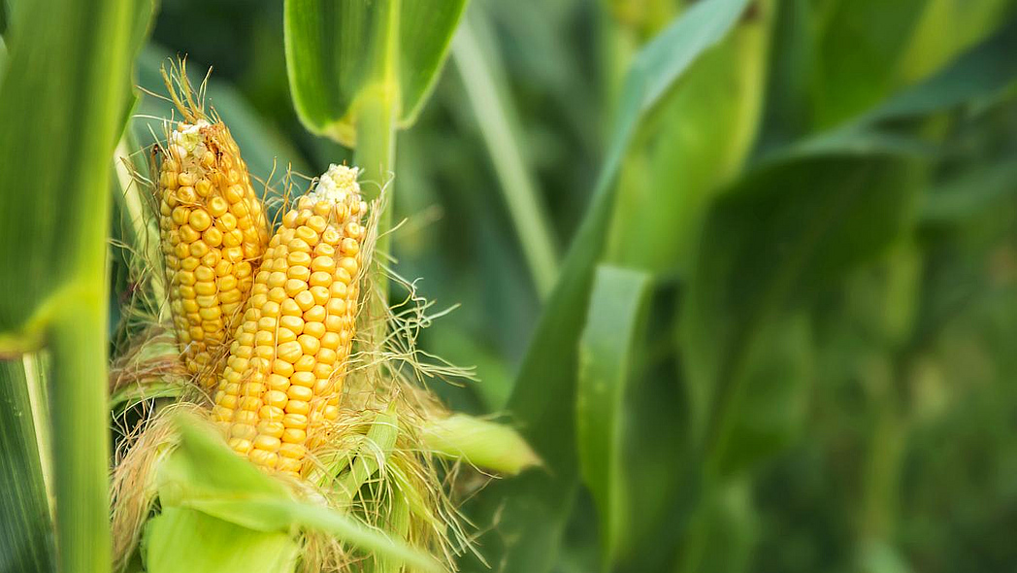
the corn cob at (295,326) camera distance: 54.6 cm.
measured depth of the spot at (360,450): 57.1 cm.
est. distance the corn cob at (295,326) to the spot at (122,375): 11.8 cm.
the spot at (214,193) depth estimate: 55.4 cm.
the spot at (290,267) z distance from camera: 54.7 cm.
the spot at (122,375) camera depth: 59.5 cm.
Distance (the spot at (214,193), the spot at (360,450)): 15.2 cm.
